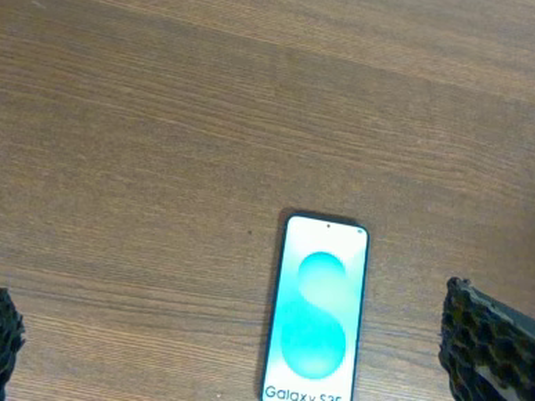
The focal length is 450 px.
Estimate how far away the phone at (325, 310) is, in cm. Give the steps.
True size ≈ 7.4 cm
Endpoints: (274, 305), (360, 314)
Size in pixels = sqrt((360 - 274)^2 + (314 - 305)^2) = 86 px
Distance from the camera = focal length * true size / size in pixels = 450 * 7.4 / 86 = 38.7 cm
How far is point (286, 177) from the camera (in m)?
0.41
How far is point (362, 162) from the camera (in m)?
0.42
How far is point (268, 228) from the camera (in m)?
0.40
